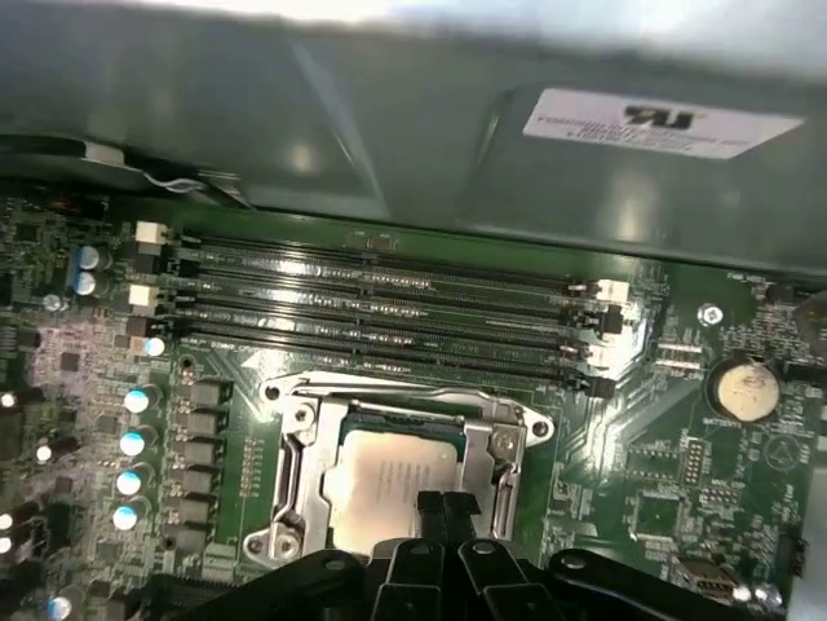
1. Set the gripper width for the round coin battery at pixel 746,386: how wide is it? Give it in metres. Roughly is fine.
0.02 metres
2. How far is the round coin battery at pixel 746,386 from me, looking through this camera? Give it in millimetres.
172 millimetres
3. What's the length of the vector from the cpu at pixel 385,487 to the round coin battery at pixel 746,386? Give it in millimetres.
127 millimetres
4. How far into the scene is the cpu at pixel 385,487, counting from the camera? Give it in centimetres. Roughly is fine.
18 centimetres
